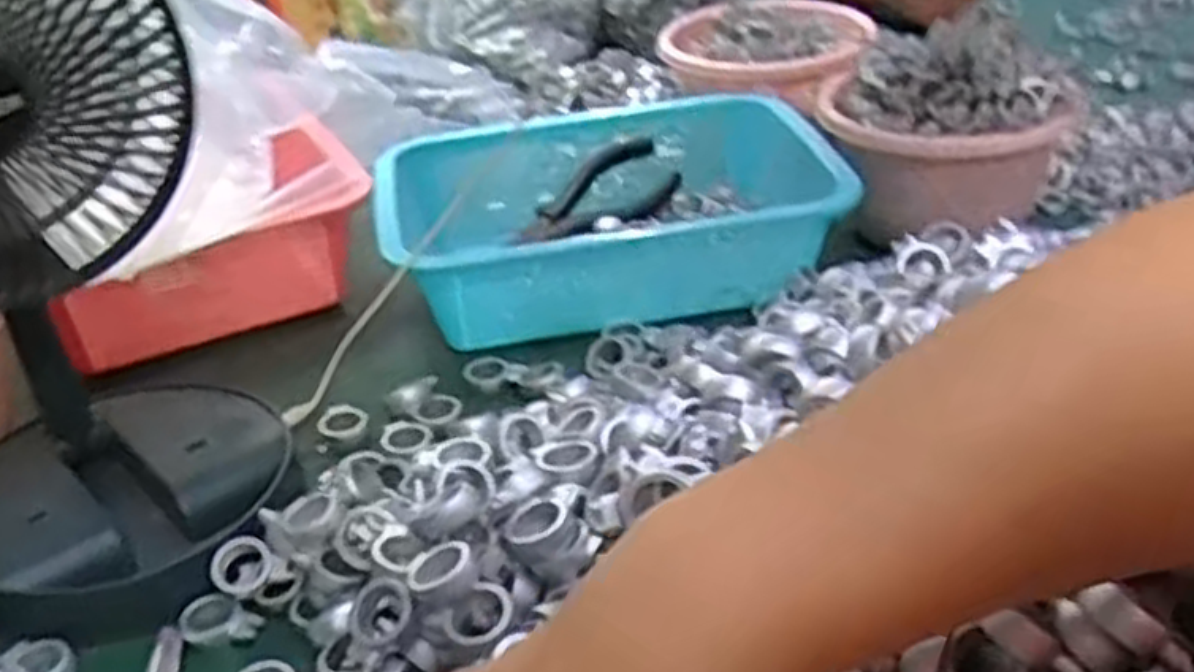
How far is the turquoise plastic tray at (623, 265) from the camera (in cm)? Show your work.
Opposite edges: (382, 253), (861, 179)
Physical span ≈ 30.6 cm
Apparent span = √((861 - 382)² + (253 - 179)²) = 485 px
Focal length ≈ 1110 px
Depth = focal length × physical span / apparent span = 1110 × 30.6 / 485 = 70.0 cm
